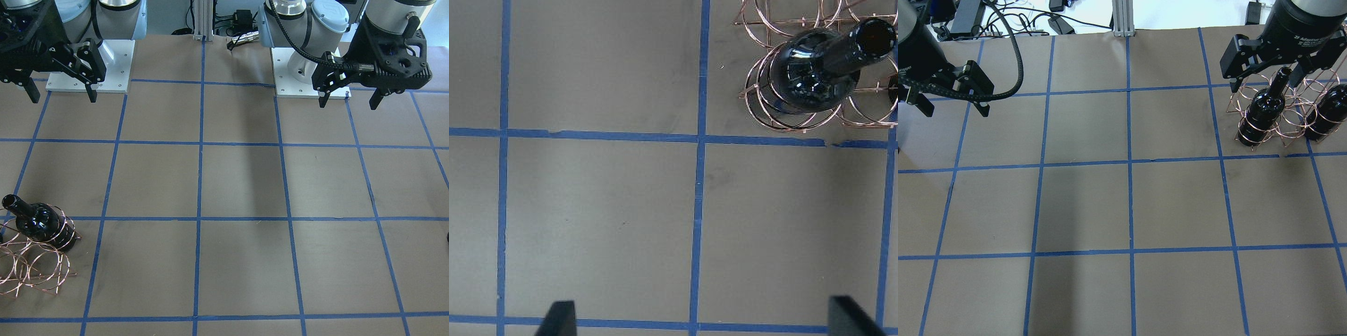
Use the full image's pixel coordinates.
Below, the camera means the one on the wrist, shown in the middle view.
<question>how about the point at (475, 108), is it farther than 340mm from the camera</question>
<answer>yes</answer>
<question>What's the z-distance of the point at (474, 75) from the camera? A rough figure will do.</question>
<answer>503mm</answer>
<question>I'd like to know the distance between the point at (695, 153) and the point at (475, 108). A rough figure will do.</question>
<answer>278mm</answer>
<question>What's the depth to the point at (695, 153)? A rough figure will do.</question>
<answer>515mm</answer>
<question>I want to know how far the point at (549, 212) is from the camera. A rough figure will do.</question>
<answer>521mm</answer>
<question>The point at (652, 153) closer than 780mm to the lens?</question>
<answer>yes</answer>
<question>Where along the depth axis is the point at (736, 325), counting from the camera? A rough figure will do.</question>
<answer>537mm</answer>
<question>Estimate how far from the lens the point at (840, 203) is. A rough figure will do.</question>
<answer>523mm</answer>
